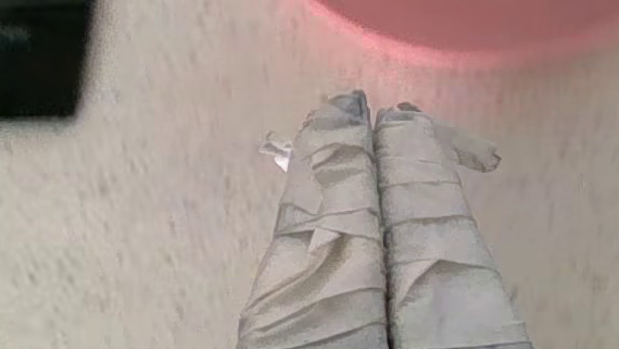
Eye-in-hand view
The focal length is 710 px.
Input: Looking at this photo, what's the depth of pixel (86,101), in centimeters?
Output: about 31.5 centimeters
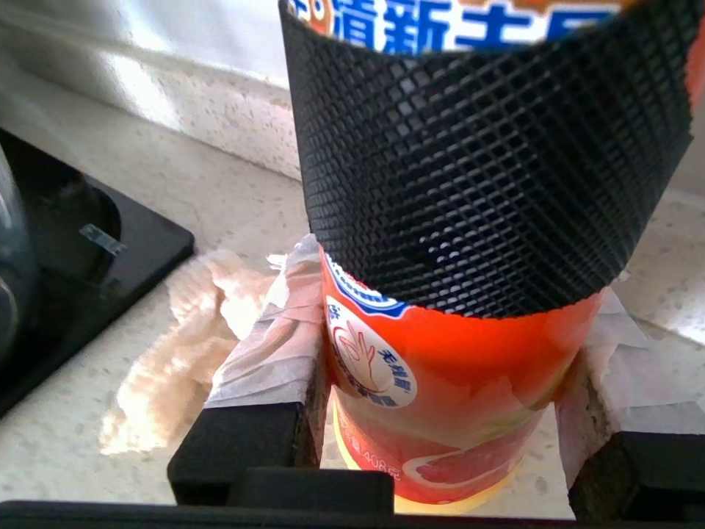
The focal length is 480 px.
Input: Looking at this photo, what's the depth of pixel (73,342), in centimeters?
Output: about 16.3 centimeters
